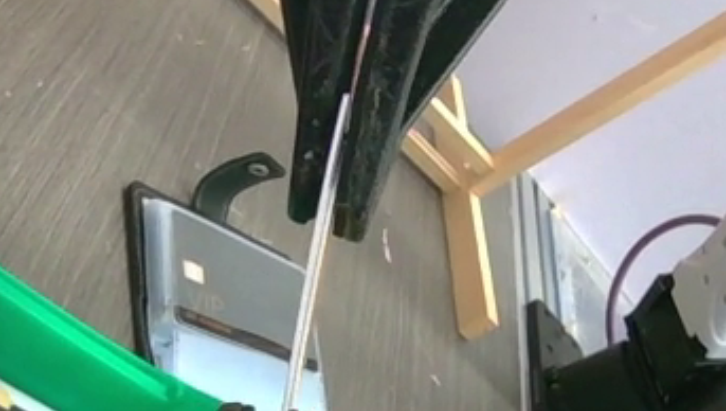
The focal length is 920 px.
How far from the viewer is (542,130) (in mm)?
660

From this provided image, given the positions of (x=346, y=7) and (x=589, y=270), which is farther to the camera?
(x=589, y=270)

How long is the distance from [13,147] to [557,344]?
18.81 inches

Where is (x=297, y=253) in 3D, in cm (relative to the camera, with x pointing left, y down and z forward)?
(3.5, 2.5, 47.7)

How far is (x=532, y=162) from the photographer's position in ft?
2.18

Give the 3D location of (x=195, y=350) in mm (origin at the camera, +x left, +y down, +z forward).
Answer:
(66, 57, 350)

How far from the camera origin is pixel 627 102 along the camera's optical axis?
2.075 feet

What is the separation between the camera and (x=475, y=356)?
0.59 meters

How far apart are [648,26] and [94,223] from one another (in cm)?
60.5

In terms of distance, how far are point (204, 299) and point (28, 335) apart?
0.12 meters

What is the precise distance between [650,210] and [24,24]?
70.1cm

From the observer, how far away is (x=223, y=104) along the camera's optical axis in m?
0.49

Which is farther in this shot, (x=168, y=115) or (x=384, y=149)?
(x=168, y=115)

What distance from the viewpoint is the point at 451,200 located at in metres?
0.68

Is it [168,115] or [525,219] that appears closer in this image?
[168,115]

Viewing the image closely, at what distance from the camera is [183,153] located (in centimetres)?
43.7

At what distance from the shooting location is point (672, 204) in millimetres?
933
